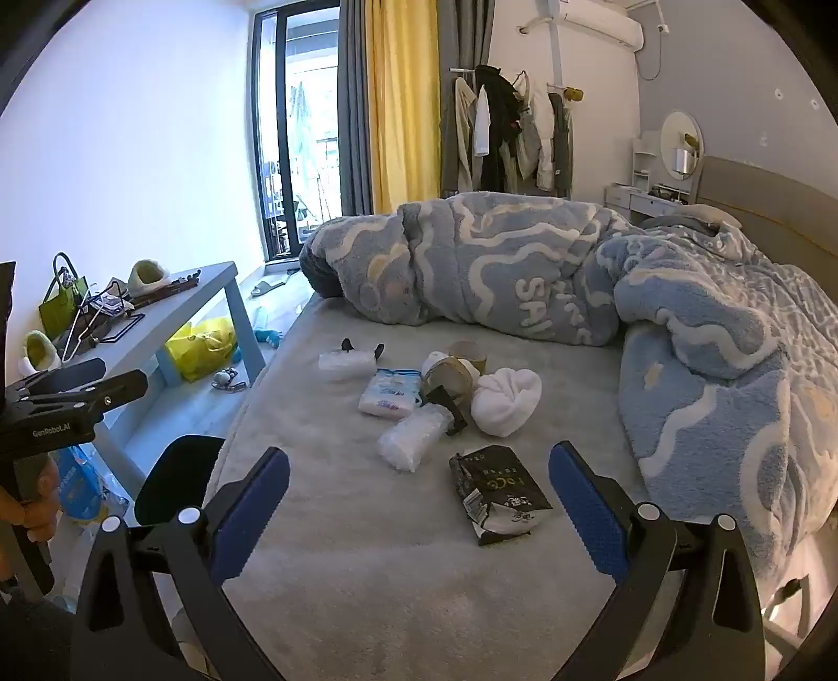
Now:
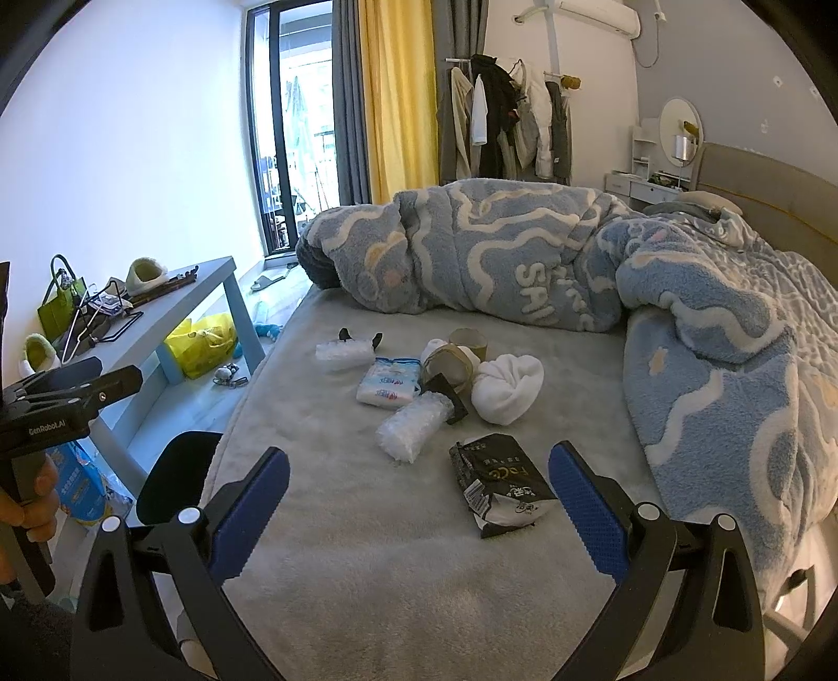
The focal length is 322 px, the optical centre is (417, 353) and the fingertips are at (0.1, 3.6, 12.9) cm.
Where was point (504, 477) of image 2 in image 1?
[502, 487]
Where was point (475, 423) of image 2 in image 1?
[474, 434]
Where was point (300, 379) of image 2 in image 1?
[302, 388]
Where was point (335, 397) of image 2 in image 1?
[336, 407]
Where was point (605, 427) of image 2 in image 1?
[599, 439]
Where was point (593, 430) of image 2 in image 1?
[587, 441]
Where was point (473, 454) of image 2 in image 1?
[472, 465]
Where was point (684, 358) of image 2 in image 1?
[678, 373]
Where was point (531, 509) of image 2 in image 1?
[527, 518]
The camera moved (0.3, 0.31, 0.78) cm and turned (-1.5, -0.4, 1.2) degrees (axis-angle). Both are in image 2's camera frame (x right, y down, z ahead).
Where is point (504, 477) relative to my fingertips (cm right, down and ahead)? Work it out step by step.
Same point in image 1: (502, 487)
Lens distortion: small
Corrected for the turn = (502, 487) rotated by (1.5, 0.4, -1.2) degrees = (506, 476)
Parallax in x = 506 − 504 = 2 px, too small to triangulate
Depth by eye ≈ 20.6 cm
Right of the camera ≈ 6.0 cm
Down from the camera ≈ 8.6 cm
From the fingertips = (right, down, depth) − fingertips = (6.0, 8.6, 20.6) − (0.1, 3.6, 12.9) = (5.9, 5.0, 7.7) cm
Would the fingertips close on that exact spot? no
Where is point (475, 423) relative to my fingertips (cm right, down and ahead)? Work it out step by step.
Same point in image 1: (474, 434)
Lens distortion: small
Corrected for the turn = (474, 434) rotated by (1.5, 0.4, -1.2) degrees = (478, 424)
Parallax in x = 478 − 475 = 3 px, too small to triangulate
Depth by eye ≈ 28.1 cm
Right of the camera ≈ 5.2 cm
Down from the camera ≈ 6.2 cm
From the fingertips = (right, down, depth) − fingertips = (5.2, 6.2, 28.1) − (0.1, 3.6, 12.9) = (5.1, 2.6, 15.2) cm
Would the fingertips close on that exact spot? no
